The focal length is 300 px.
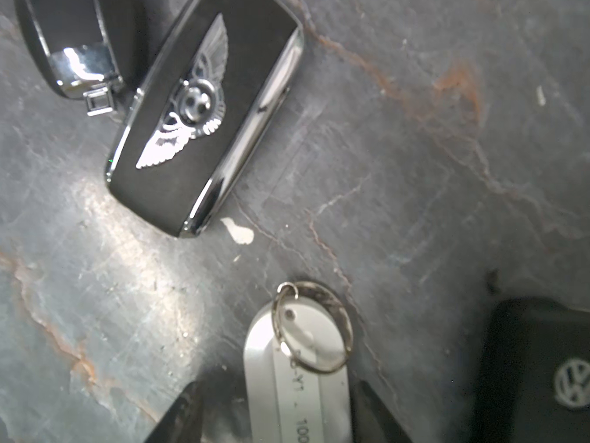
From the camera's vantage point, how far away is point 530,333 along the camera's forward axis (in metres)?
0.086

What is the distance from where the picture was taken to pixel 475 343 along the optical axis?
0.101m

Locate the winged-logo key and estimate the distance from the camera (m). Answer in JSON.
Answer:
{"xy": [202, 105], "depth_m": 0.074}

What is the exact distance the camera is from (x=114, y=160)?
0.077 meters

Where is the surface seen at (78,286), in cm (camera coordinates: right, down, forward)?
(-7.1, 2.0, 9.2)

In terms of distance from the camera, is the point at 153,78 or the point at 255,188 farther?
the point at 255,188

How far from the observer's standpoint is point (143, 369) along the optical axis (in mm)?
95

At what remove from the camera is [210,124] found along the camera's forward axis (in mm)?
75

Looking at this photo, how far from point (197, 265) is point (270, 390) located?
42mm

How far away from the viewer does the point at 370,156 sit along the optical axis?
3.79 inches

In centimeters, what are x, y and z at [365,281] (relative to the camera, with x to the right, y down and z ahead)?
(2.3, 1.8, 9.8)

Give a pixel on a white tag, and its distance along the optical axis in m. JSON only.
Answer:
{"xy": [293, 392], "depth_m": 0.085}

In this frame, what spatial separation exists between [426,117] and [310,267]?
58mm

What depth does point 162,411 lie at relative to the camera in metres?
0.096

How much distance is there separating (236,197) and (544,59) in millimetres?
106

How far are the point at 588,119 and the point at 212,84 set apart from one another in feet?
0.386

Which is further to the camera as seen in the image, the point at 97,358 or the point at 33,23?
the point at 97,358

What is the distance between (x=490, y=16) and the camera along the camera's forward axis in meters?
0.097

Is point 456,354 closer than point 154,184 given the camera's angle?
No
